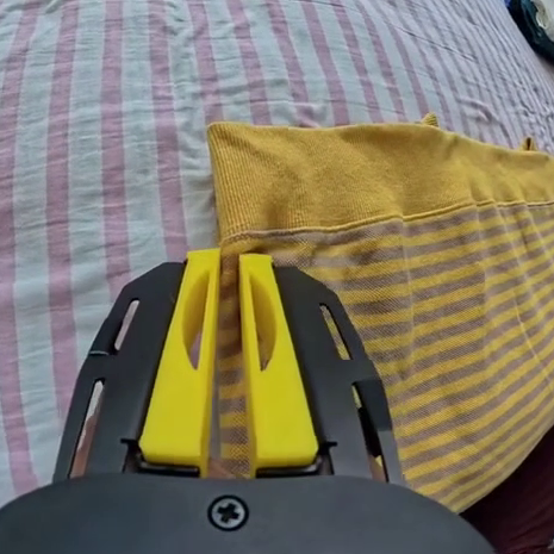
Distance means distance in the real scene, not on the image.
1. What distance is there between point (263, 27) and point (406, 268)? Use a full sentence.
Taking depth into account, point (263, 27) and point (406, 268) are 27.4 cm apart.
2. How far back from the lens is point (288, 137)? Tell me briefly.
The camera sees point (288, 137) at a depth of 25.3 cm.
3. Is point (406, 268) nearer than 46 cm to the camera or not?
Yes.
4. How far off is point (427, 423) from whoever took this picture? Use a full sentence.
From the viewpoint of this photo, point (427, 423) is 29.7 cm away.
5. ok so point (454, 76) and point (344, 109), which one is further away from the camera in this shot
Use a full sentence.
Between point (454, 76) and point (344, 109), the more distant from the lens is point (454, 76).
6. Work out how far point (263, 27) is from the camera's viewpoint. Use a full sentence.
In this image, the depth of point (263, 27) is roughly 28.7 cm.
